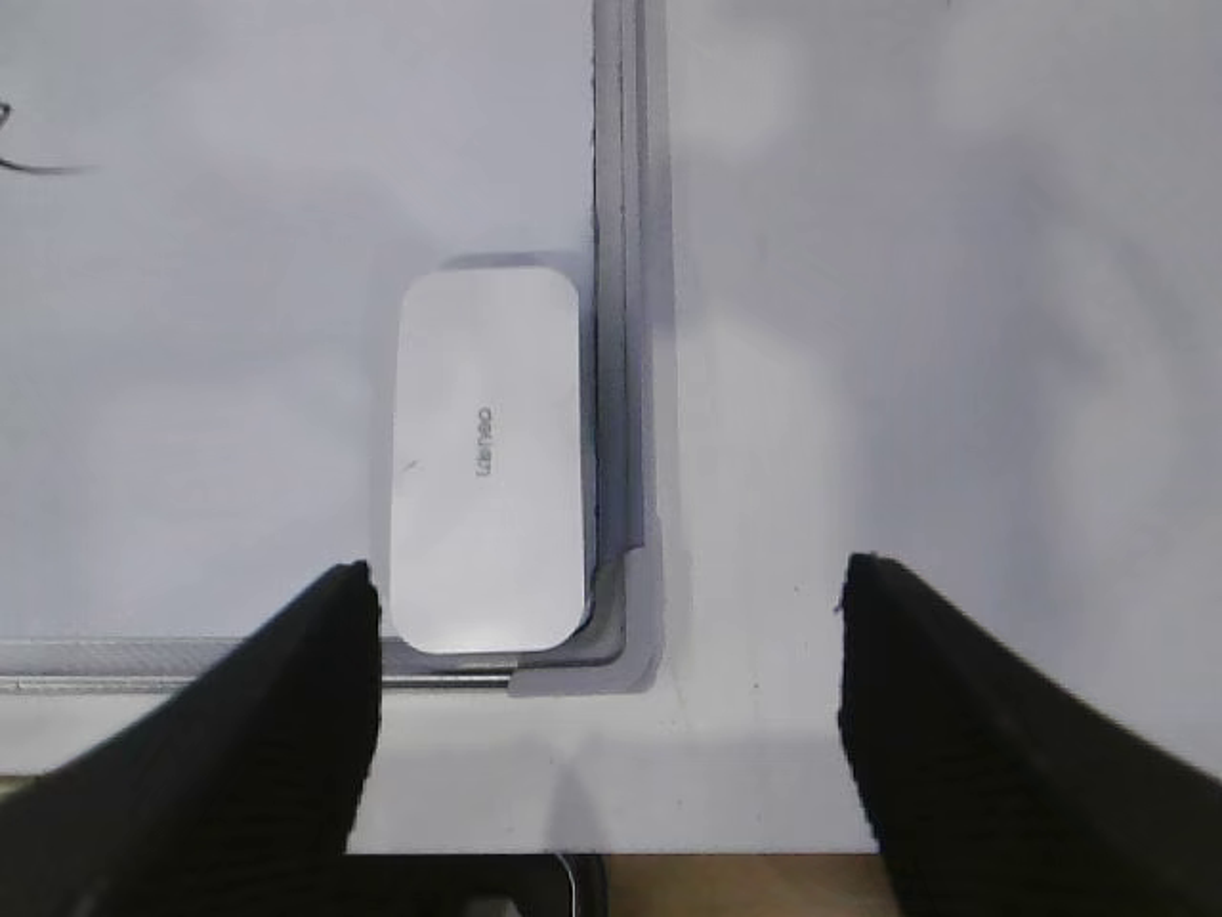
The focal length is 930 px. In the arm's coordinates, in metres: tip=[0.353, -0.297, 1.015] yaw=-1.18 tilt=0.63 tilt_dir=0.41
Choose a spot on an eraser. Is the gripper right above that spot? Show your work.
Eraser: pixel (491, 453)
Where the gripper would land: (607, 619)
Error right in the image ≈ -0.036 m
Error up in the image ≈ 0.052 m
Image right, in the arm's axes = (cos(yaw), sin(yaw)) = (cos(-1.18), sin(-1.18)) = (0.381, -0.925)
Image up, in the arm's axes = (-sin(yaw), cos(yaw)) = (0.925, 0.381)
Move = error right × image right + error up × image up = -0.036 × (0.381, -0.925) + 0.052 × (0.925, 0.381) = (0.034, 0.053) m
Goal = tip + move = (0.353, -0.297) + (0.034, 0.053) = (0.387, -0.244) m
Length of the move = √(0.034² + 0.053²) = 0.063 m
Lined up (within 0.02 m)? 0.063 ≥ 0.02, so no
